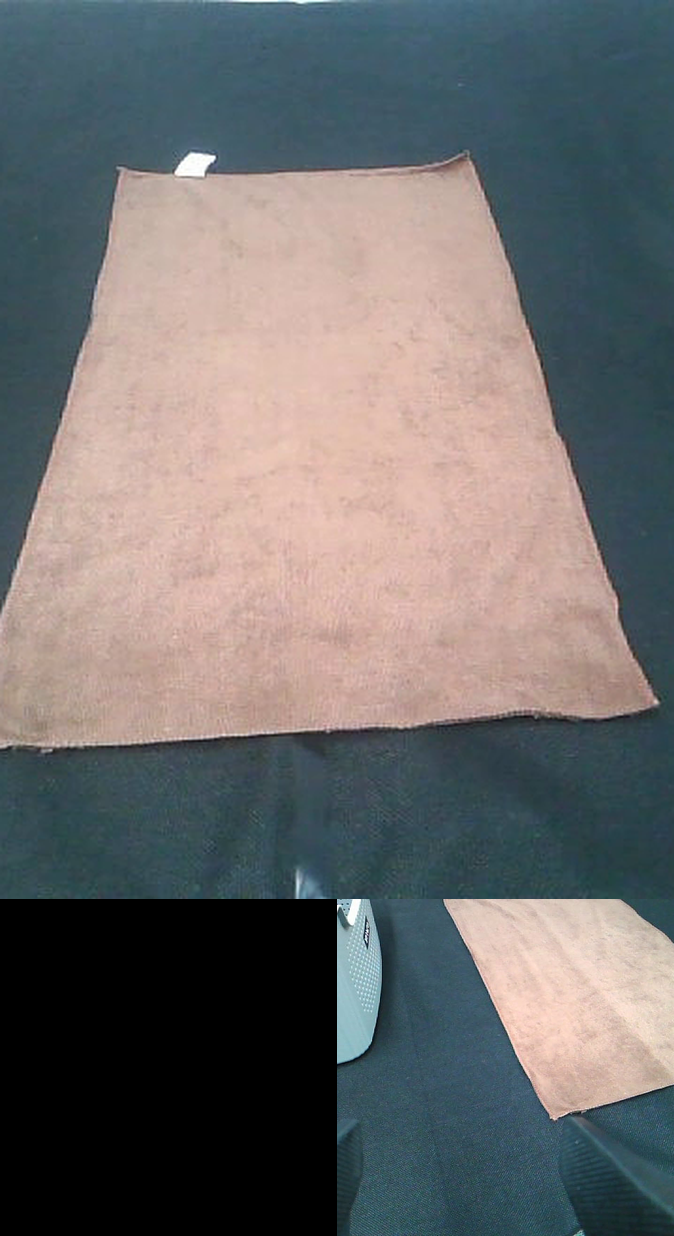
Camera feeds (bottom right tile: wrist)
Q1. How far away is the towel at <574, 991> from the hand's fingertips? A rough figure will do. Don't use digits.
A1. four hundred forty-eight millimetres

